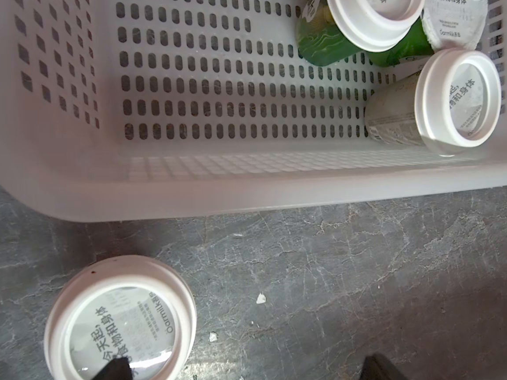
1. Which way, and how far, should the hand shift sideways to be centered on the basket seen at <238, 196>? Roughly is fine.
4 mm left
2. What's the vertical misalignment between the gripper heading and the basket seen at <238, 196>, seen in the wrist cam?
[A] 30 mm down
[B] 30 mm up
[B]
3. The basket seen at <238, 196>: still ahead of the fingertips after they advance 100 mm in the direction they face?
[A] No
[B] Yes
[A]
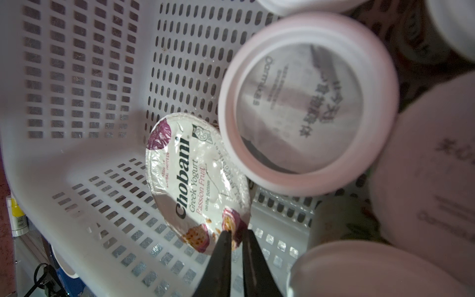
4. Which way, and how far, should the hand shift sideways to be centered on the tilted Chobani cup?
[A] 25 mm left
[B] 25 mm right
[A]
5. What's the vertical misalignment between the gripper heading and the tilted Chobani cup, seen in the wrist cam? Roughly is fine.
19 mm up
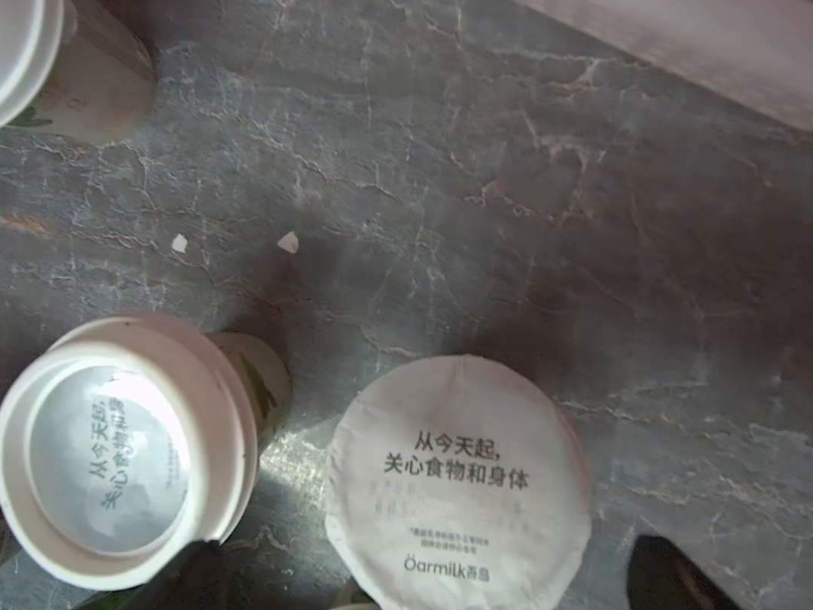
6. Which way, and how far, should the hand shift sideways to be centered on the flat white foil lid seen at <457, 496>? Roughly is fine.
10 mm right
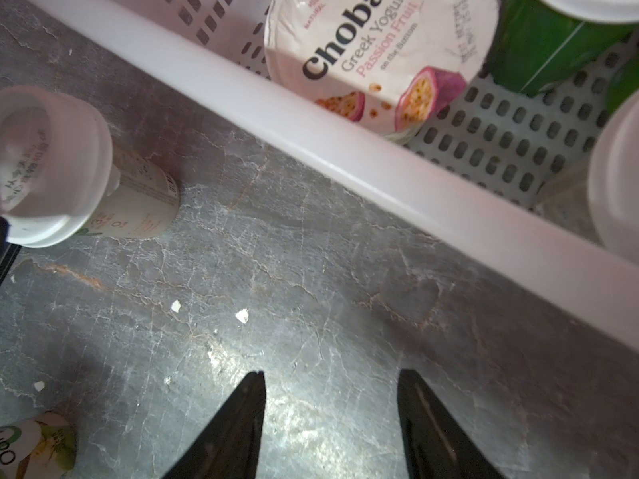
7. Which way, and how far, should the hand shift sideways to be centered on the wide Chobani-lidded cup seen at <376, 50>? Roughly is fine.
20 mm right
